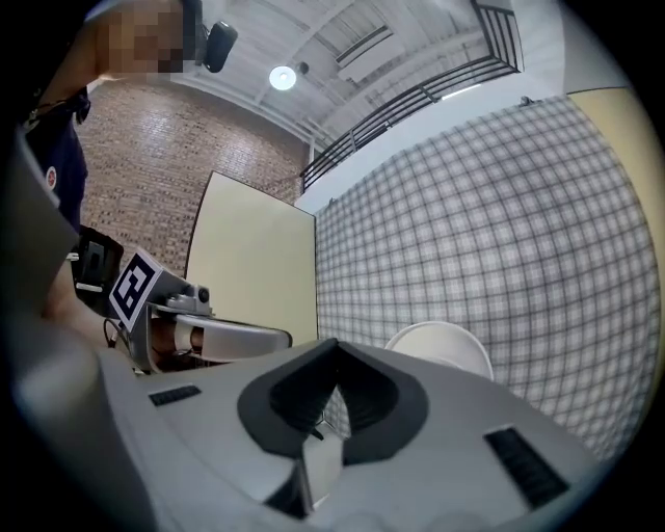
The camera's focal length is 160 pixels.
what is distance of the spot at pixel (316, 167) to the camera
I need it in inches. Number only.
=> 119.9
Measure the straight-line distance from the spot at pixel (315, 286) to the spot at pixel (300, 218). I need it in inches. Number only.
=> 22.2
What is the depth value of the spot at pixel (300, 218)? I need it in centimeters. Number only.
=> 124.1
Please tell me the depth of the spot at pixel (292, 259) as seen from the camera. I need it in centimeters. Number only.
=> 111.1
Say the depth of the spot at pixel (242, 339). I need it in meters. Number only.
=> 0.109
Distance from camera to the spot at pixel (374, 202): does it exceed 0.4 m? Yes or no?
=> yes
